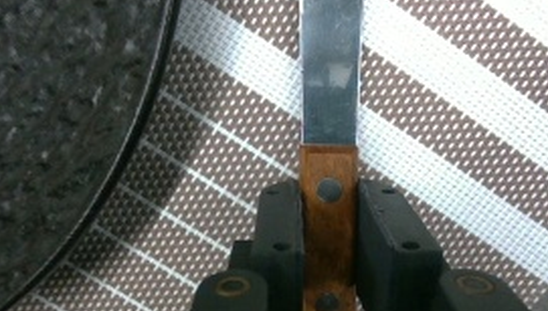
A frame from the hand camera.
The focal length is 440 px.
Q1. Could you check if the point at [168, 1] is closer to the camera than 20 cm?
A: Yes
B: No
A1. A

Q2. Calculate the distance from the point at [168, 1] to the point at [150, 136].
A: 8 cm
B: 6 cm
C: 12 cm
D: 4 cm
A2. D

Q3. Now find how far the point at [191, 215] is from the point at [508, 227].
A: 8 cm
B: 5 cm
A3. A

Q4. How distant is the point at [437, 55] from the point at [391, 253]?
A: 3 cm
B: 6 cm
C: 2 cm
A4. B

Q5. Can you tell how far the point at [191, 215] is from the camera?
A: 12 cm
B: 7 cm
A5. A

